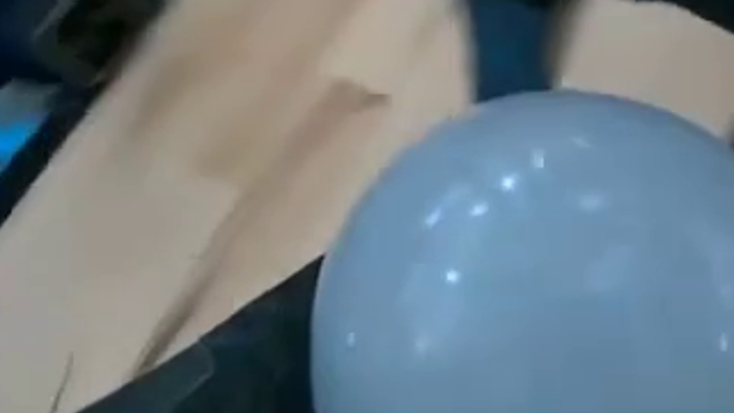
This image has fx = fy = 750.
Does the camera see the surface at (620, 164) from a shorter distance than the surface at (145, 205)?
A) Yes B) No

A

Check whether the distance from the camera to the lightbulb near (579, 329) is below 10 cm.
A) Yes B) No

A

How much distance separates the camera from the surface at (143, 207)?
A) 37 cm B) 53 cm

A

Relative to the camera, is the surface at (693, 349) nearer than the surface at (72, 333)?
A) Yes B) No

A

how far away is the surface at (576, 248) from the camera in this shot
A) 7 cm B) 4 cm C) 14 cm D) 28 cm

A

